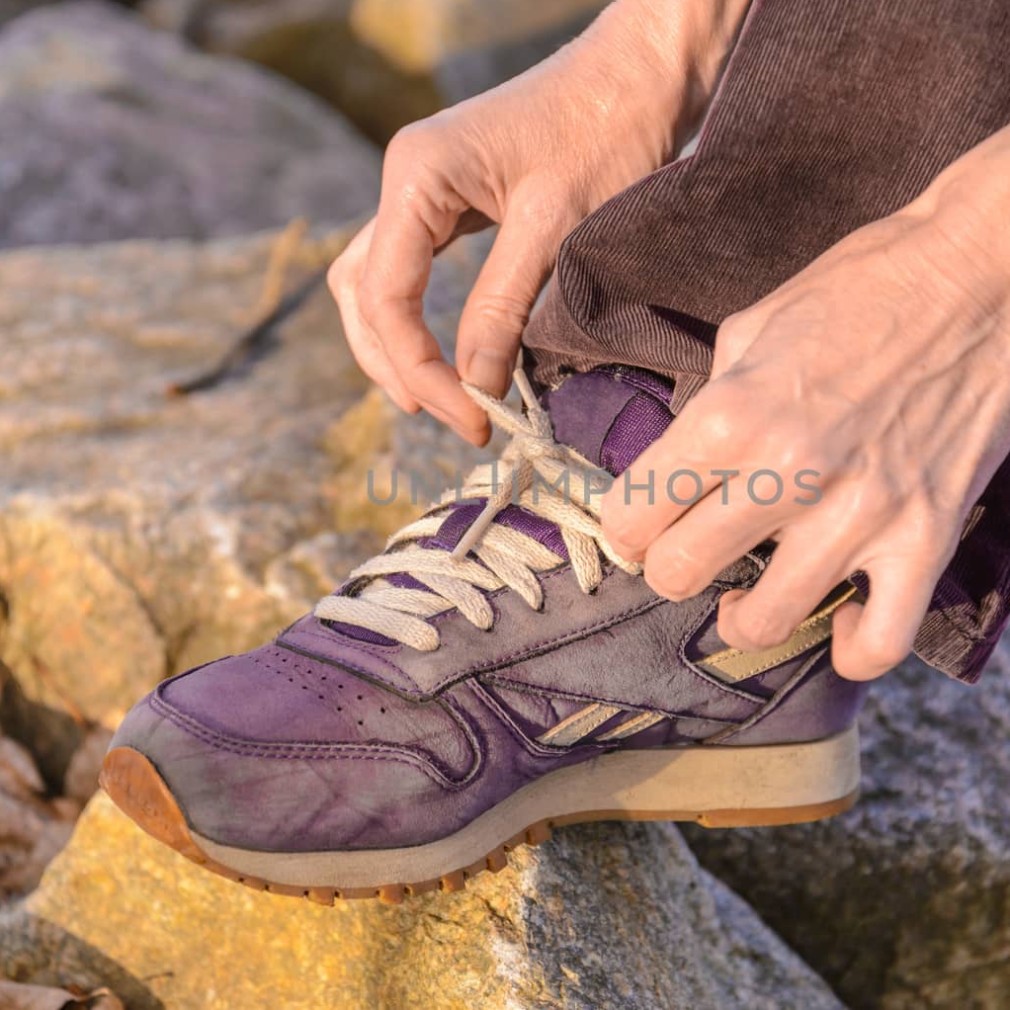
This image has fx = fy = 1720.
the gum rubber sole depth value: 55.7 centimeters
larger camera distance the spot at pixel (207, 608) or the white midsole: The spot at pixel (207, 608)
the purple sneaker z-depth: 59.9 centimeters
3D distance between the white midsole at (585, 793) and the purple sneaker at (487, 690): 5.5 centimeters
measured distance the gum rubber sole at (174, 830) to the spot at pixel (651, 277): 24.4 centimeters
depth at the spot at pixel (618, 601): 60.8 centimeters
